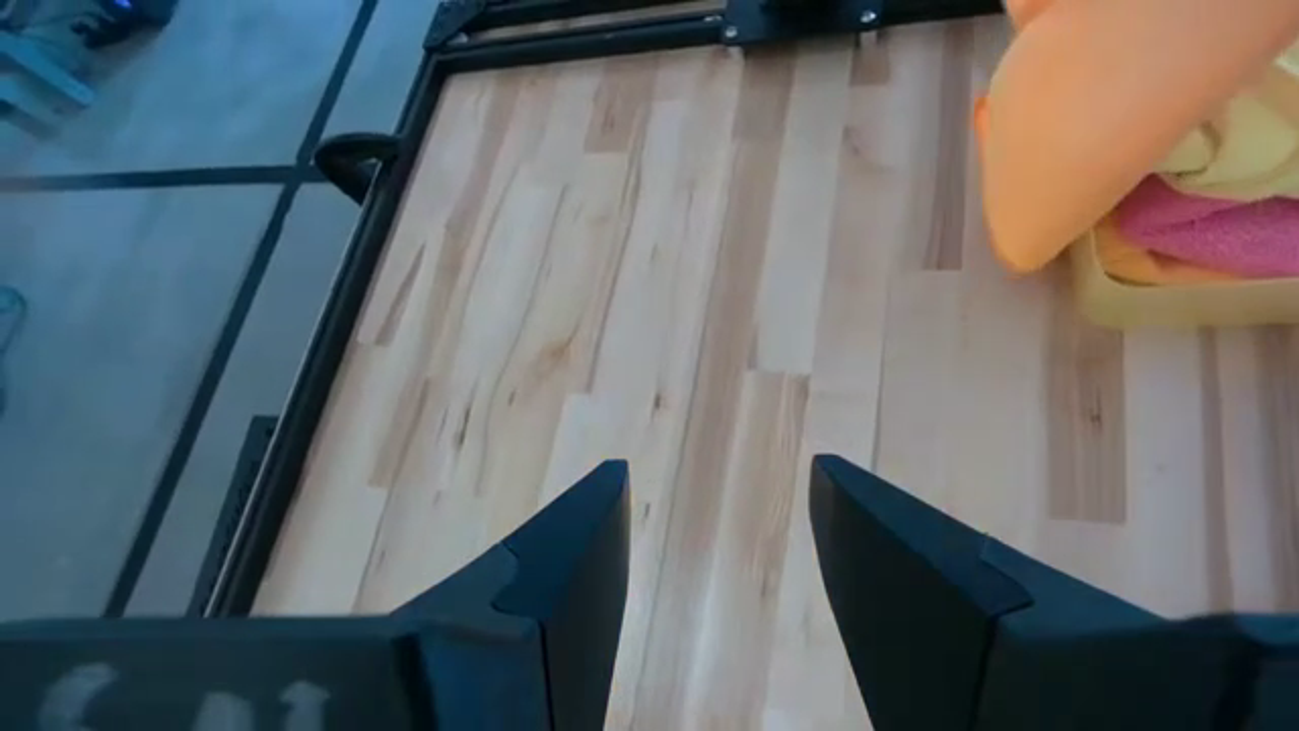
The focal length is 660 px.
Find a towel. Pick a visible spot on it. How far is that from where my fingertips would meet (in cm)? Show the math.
Where the fingertips would meet: at (716, 487), depth ≈ 11.0 cm
Towel: at (1233, 236), depth ≈ 33.7 cm
Forward = object depth − fingertip depth = 33.7 − 11.0 = 22.7 cm
Right of the fingertips ≈ 28.9 cm
Down from the fingertips ≈ -8.9 cm
Straight-line distance = √(forward² + right² + down²) = √(22.7² + 28.9² + (-8.9)²) = 37.8 cm
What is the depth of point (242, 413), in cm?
181.8
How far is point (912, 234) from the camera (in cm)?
44.3
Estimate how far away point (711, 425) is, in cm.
44.2
